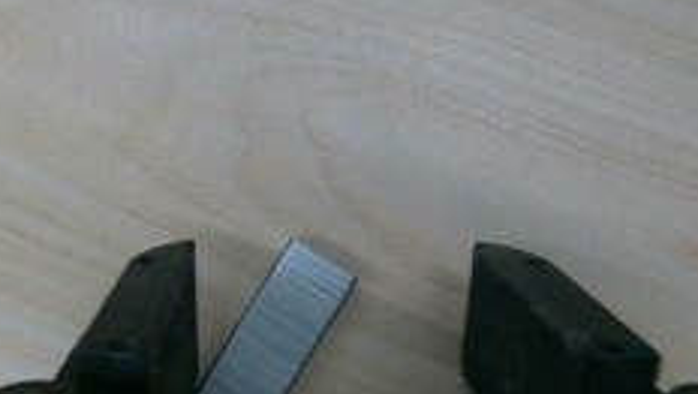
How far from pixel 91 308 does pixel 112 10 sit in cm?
5.4

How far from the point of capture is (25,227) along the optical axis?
0.109m

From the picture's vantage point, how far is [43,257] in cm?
10.8

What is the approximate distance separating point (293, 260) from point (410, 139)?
3.0 cm

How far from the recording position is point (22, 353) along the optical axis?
10.5cm

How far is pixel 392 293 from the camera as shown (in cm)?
11.2

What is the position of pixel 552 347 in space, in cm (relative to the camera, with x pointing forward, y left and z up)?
(7.3, -2.2, -1.7)

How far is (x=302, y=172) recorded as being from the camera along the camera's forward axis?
4.51 inches

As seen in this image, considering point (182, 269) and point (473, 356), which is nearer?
point (182, 269)

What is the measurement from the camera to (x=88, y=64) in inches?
4.53

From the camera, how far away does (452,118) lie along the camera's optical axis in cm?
11.9

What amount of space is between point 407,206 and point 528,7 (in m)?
0.042

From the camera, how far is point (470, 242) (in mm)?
115

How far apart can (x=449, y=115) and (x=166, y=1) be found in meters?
0.055

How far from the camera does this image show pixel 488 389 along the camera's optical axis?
88 mm

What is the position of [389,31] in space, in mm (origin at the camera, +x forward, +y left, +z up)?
(121, -7, 29)

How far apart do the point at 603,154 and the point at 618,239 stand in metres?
0.015

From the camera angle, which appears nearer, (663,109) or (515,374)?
(515,374)

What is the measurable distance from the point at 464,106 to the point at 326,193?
29mm

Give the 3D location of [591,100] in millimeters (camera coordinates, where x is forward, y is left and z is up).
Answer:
(121, -42, 17)
